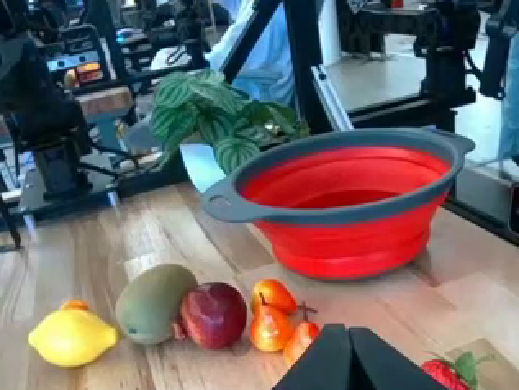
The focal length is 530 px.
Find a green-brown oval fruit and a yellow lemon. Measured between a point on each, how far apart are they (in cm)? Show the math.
Green-brown oval fruit: pixel (151, 297), depth ~ 39.1 cm
Yellow lemon: pixel (71, 338), depth ~ 38.8 cm
Difference across the image ~ 6.6 cm
Depth difference = 39.1 - 38.8 = 0.3 cm
Straight-line distance = sqrt(difference across the image**2 + depth difference**2) = sqrt(6.6**2 + 0.3**2) = 6.6 cm
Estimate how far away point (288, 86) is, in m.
0.77
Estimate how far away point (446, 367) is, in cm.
30.4
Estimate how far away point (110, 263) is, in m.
0.56
